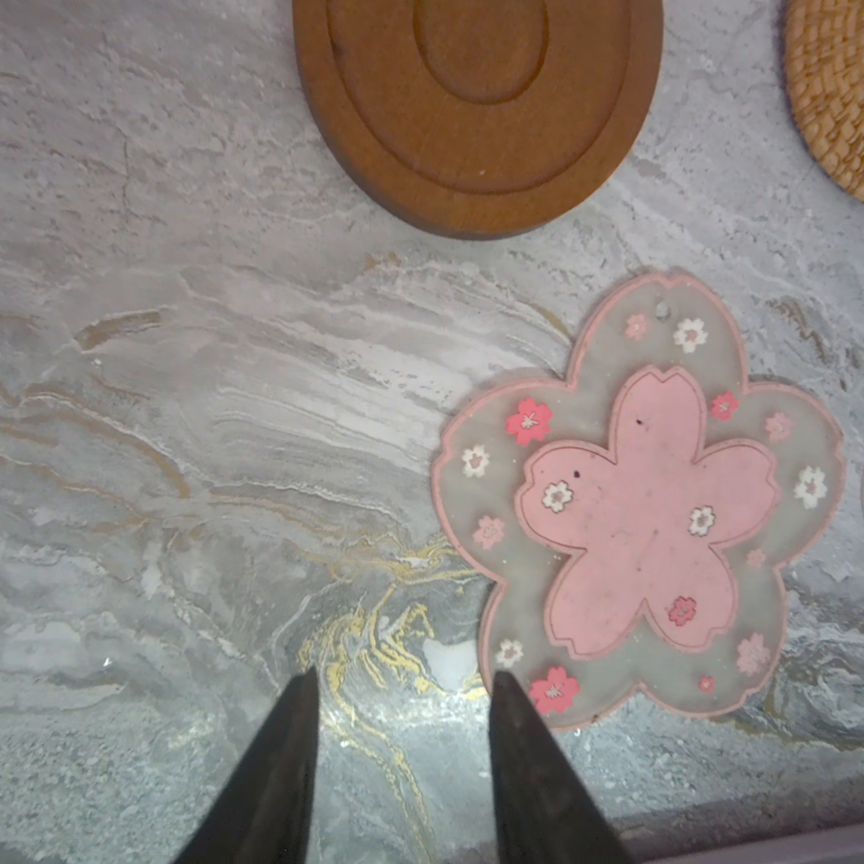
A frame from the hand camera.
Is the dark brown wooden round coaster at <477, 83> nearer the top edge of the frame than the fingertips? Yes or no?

Yes.

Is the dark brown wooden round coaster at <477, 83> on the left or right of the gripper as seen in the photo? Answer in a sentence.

Pretty sure it's right.

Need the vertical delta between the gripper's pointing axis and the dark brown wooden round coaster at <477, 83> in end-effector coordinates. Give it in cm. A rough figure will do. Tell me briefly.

Target offset 10 cm up.

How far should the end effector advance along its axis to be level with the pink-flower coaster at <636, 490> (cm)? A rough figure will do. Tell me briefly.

8 cm in the pointing direction.

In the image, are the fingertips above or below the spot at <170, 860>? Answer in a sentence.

In the image, the fingertips are above the spot at <170, 860>.

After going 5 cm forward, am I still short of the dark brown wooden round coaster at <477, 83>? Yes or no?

yes

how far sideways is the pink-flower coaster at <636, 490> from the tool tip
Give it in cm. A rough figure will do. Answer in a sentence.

It comes to 8 cm right.

